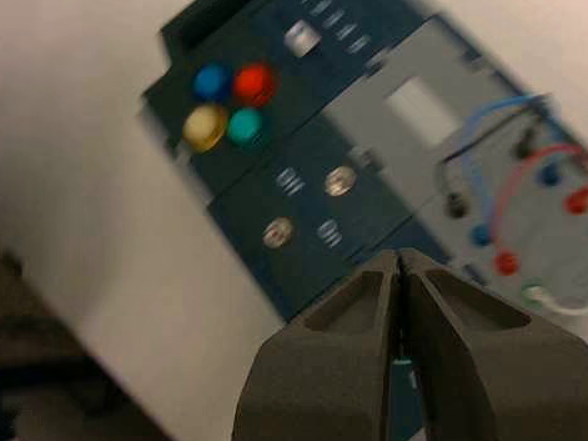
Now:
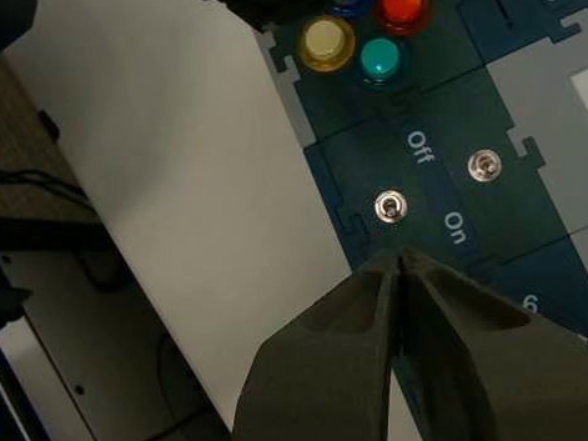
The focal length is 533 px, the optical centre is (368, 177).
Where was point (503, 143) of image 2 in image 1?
[349, 160]
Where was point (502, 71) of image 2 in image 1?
[337, 109]
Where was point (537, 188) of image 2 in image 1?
[382, 185]
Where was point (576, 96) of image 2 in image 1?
[394, 111]
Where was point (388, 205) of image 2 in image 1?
[276, 232]
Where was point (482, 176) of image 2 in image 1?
[338, 190]
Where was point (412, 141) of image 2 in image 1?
[282, 180]
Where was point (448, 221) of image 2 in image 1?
[322, 231]
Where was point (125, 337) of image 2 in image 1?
out of view
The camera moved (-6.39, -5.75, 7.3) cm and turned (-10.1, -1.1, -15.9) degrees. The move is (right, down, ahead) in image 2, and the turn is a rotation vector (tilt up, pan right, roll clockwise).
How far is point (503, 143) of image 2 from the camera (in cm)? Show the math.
In image 1: (349, 160)
Lens distortion: small
Corrected for the turn = (349, 160) rotated by (10.1, 1.1, 15.9) degrees = (378, 62)
Disparity in x = 378 - 503 = -125 px
Pixels from centre = 378 - 368 = 10 px
Depth = (focal length · move right - pixels from centre · move ahead) / disparity = (533 · (-6.39) - 10 · 7.3) / (-125) = (-3405.87 - 73) / (-125) = -3478.87 / (-125) = 27.8 cm
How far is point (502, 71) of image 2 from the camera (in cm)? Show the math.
In image 1: (337, 109)
Lens distortion: small
Corrected for the turn = (337, 109) rotated by (10.1, 1.1, 15.9) degrees = (380, 7)
Disparity in x = 380 - 502 = -122 px
Pixels from centre = 380 - 368 = 12 px
Depth = (focal length · move right - pixels from centre · move ahead) / disparity = (533 · (-6.39) - 12 · 7.3) / (-122) = (-3405.87 - 87.6) / (-122) = -3493.47 / (-122) = 28.6 cm
